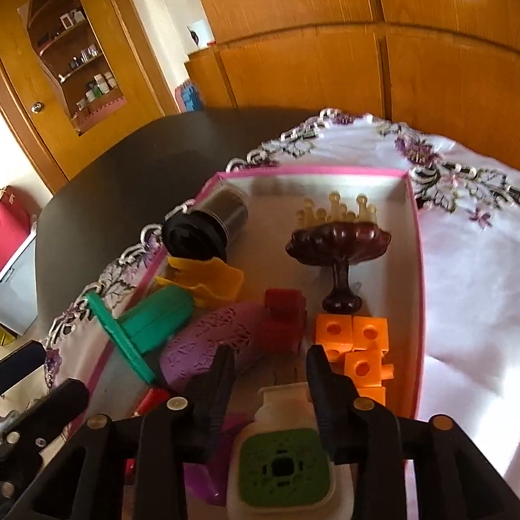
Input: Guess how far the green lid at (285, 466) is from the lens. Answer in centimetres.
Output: 8.6 cm
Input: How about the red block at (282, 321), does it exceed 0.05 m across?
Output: no
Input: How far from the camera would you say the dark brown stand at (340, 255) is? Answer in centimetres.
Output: 14.8 cm
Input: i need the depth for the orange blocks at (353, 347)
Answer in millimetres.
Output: 133 mm
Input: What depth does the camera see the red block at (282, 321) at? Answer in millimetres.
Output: 149 mm
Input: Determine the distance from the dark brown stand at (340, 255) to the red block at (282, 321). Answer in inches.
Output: 1.9 in
